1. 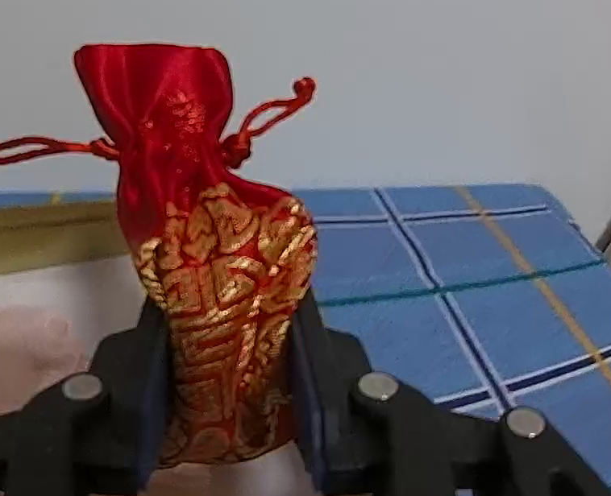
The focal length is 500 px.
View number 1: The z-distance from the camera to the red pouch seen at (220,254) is 10.1 centimeters.
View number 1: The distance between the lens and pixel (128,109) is 10.5 centimeters.
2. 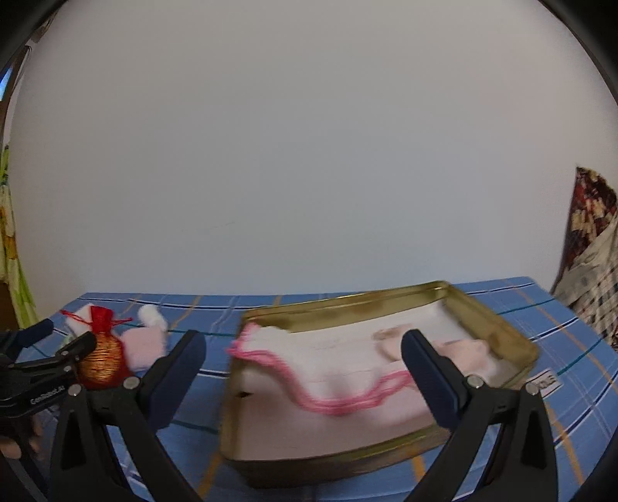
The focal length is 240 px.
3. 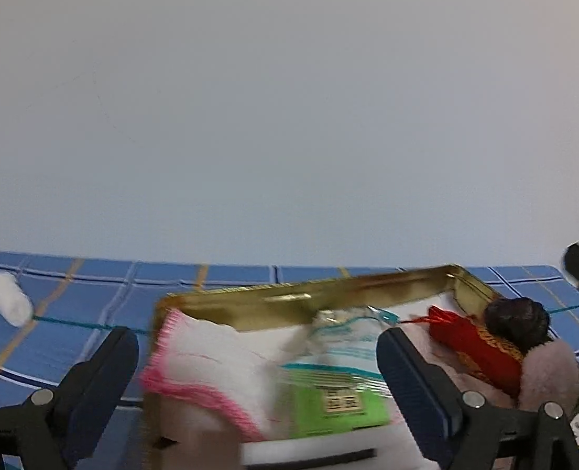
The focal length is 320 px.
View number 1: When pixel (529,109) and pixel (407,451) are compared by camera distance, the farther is pixel (529,109).
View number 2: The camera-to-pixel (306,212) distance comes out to 37.1 centimeters.
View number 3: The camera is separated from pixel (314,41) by 28.7 centimeters.
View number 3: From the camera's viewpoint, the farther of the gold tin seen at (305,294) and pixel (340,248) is pixel (340,248).
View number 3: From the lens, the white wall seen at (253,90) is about 30.4 centimeters away.
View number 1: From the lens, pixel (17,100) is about 27.5 centimeters away.
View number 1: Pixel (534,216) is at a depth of 38.0 centimeters.
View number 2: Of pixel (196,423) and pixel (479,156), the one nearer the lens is pixel (196,423).
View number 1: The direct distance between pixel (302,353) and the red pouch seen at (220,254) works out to 2.6 centimeters.
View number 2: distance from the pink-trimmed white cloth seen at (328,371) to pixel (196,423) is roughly 13.9 centimeters
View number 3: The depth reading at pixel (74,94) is 27.6 centimeters.
